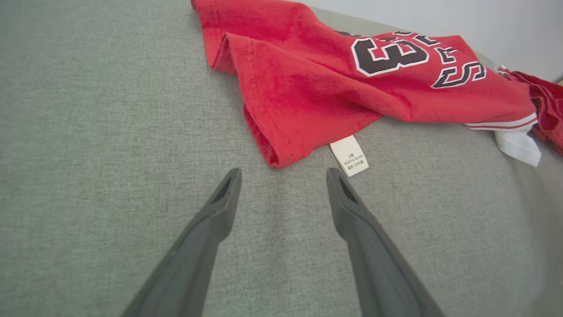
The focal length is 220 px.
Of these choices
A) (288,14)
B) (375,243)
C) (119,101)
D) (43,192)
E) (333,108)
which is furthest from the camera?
(288,14)

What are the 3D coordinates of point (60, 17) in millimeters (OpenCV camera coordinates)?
(-192, -118, 174)

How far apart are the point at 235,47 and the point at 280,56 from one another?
0.107 feet

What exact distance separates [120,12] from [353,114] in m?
0.24

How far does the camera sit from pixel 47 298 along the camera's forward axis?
0.09 meters

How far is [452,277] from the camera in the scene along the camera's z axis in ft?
0.53

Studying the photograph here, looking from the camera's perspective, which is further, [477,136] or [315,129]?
[477,136]

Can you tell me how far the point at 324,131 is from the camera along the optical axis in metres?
0.17

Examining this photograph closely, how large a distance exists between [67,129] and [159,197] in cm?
7.3

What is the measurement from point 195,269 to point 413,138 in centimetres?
22.0

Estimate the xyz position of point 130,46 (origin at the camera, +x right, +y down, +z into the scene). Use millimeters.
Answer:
(-122, -87, 172)

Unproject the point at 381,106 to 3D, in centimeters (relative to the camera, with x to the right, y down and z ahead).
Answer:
(9.0, -4.0, 18.8)

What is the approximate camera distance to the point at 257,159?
0.498 feet

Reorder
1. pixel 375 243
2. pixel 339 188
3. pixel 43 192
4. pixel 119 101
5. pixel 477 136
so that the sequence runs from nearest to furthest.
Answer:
1. pixel 375 243
2. pixel 339 188
3. pixel 43 192
4. pixel 119 101
5. pixel 477 136

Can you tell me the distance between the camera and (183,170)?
0.14 metres

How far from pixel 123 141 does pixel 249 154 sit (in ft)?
0.26

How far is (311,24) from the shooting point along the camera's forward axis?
0.685 ft

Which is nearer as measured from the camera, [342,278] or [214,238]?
[214,238]

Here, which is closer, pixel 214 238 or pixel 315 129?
pixel 214 238

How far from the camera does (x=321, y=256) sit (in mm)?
138

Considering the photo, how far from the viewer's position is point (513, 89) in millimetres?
228

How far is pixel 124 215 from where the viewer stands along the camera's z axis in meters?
0.12

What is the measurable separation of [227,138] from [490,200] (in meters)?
0.27
